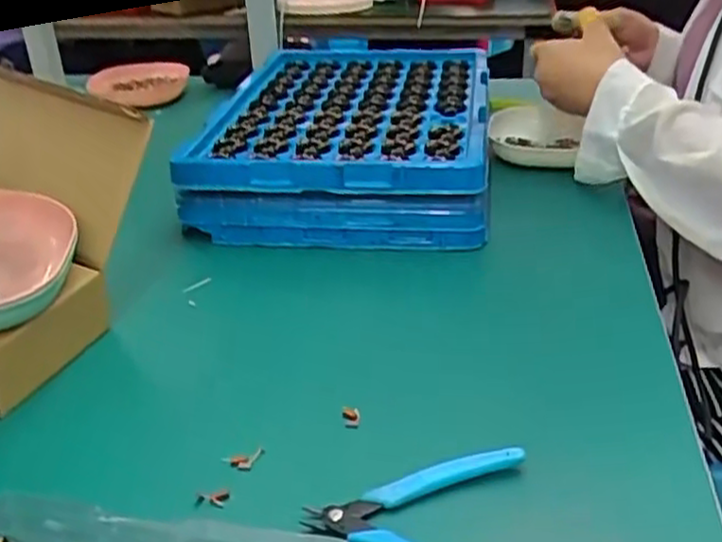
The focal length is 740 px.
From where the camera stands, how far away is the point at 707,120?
0.608 metres

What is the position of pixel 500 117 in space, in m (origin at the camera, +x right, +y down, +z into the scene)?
(0.153, -0.170, 0.815)

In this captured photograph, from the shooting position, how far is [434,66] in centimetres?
88.1

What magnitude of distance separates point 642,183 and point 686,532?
423mm

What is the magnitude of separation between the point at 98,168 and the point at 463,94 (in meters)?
0.400

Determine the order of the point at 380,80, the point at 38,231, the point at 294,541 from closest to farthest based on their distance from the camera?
the point at 294,541 < the point at 38,231 < the point at 380,80

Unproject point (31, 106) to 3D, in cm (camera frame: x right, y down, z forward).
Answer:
(-25.2, -12.6, 56.5)

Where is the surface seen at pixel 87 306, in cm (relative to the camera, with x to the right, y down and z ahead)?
(-20.0, 2.6, 53.9)

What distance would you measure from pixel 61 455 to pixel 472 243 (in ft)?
1.199

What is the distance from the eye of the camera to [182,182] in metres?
0.658

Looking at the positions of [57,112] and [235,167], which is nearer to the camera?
[57,112]

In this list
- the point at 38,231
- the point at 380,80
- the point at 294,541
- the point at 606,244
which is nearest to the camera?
the point at 294,541

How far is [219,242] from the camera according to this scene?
0.661 meters

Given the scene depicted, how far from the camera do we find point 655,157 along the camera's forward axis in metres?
0.615

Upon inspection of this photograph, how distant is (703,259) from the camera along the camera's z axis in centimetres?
65.0

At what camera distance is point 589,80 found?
2.438ft

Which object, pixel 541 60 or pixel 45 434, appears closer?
pixel 45 434

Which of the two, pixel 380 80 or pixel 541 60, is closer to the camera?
pixel 541 60

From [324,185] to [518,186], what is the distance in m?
0.197

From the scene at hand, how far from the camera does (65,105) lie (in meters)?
0.555

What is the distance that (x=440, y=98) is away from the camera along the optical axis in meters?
0.773

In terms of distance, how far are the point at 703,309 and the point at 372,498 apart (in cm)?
41.7

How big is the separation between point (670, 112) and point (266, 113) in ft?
1.328
